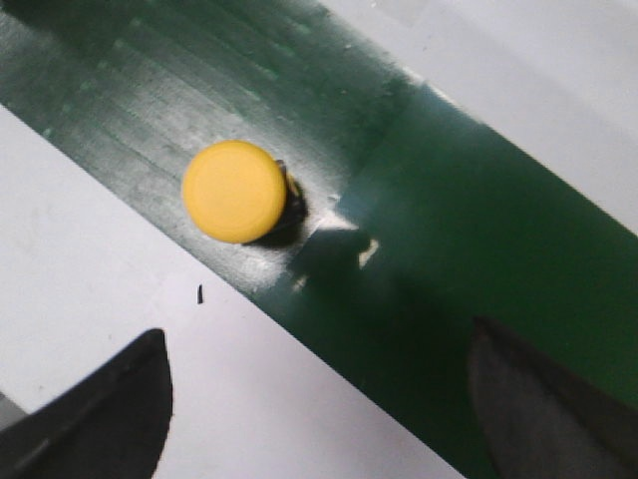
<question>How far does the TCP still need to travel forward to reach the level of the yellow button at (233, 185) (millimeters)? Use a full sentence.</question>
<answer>The approach depth from the fingertips to the yellow button at (233, 185) is about 52 mm.</answer>
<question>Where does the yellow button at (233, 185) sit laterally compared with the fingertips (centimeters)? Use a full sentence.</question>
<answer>The sideways correction needed to align the end effector with the yellow button at (233, 185) is 2.9 cm left.</answer>
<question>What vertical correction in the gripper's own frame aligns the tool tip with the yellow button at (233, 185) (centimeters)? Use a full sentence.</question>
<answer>The TCP, moving up or down in the end effector's frame to center on the yellow button at (233, 185), needs to go 2.9 cm up.</answer>
